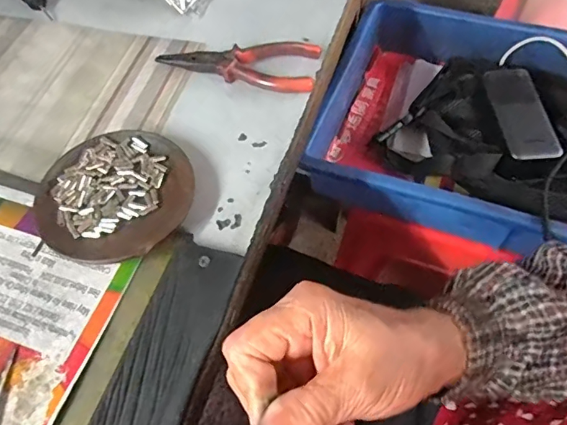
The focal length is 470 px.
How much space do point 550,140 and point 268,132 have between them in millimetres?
325

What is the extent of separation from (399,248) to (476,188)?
0.113 m

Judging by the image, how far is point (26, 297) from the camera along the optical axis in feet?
1.035

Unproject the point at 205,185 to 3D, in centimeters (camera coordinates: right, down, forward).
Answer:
(-6.1, -2.1, 36.0)

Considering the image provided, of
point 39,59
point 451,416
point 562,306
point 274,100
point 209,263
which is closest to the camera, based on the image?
point 562,306

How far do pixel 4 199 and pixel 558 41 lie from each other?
0.613 m

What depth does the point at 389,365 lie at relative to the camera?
0.214 m

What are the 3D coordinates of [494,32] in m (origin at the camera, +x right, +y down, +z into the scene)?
(0.261, -0.223, 0.586)

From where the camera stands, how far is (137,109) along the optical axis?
1.318ft

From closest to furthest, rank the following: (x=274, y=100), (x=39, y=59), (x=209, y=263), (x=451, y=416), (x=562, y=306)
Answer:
1. (x=562, y=306)
2. (x=209, y=263)
3. (x=451, y=416)
4. (x=274, y=100)
5. (x=39, y=59)

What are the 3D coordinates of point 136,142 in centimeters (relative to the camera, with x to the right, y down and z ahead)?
(-11.7, -5.6, 37.0)

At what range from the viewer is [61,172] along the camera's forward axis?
1.157 feet

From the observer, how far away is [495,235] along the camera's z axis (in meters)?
0.473

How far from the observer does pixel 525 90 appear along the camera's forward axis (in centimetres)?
55.5

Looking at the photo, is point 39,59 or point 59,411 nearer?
point 59,411

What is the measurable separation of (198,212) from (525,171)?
0.358m

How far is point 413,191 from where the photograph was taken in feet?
1.503

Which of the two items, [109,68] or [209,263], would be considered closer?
[209,263]

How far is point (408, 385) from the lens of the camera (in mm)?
215

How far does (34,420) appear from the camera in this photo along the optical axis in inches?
10.68

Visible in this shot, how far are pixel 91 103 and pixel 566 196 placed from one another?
483 mm

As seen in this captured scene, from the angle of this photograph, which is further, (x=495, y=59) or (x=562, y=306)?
(x=495, y=59)
